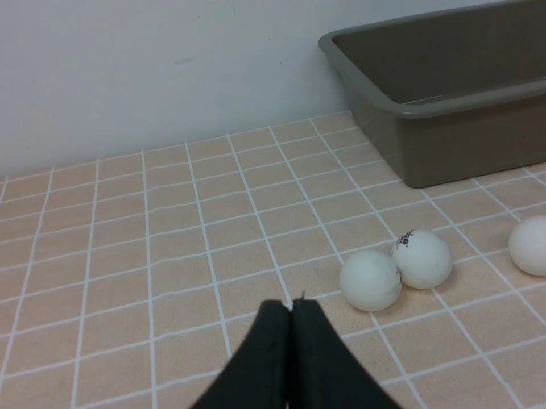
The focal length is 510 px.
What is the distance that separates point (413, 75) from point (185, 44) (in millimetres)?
252

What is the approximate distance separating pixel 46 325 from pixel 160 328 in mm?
82

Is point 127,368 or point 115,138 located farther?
point 115,138

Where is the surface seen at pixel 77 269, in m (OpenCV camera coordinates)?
(-0.153, 0.051, 0.406)

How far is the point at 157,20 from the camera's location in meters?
0.512

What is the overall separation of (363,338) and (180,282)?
0.143m

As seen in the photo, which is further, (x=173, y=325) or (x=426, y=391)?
(x=173, y=325)

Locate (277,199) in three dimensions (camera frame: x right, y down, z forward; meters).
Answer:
(0.004, -0.004, 0.456)

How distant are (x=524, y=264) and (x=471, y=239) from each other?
0.053m

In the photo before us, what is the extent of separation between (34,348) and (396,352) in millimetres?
235

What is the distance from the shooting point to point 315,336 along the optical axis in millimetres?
95

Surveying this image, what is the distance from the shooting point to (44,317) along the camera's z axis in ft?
1.198

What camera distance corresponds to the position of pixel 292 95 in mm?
584

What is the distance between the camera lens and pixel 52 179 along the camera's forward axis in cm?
53.1

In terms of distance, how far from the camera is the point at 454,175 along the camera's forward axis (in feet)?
1.454

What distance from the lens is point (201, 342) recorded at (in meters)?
0.329

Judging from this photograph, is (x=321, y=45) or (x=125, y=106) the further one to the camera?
(x=125, y=106)

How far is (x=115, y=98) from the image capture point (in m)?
0.545

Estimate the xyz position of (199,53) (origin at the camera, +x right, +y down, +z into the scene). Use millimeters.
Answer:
(-76, -157, 537)

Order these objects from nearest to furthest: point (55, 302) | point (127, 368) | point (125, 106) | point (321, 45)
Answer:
1. point (127, 368)
2. point (55, 302)
3. point (321, 45)
4. point (125, 106)

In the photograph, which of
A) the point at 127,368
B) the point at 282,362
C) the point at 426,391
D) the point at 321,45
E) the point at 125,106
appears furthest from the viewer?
the point at 125,106

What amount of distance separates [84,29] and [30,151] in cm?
14.7

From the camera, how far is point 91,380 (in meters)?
0.315
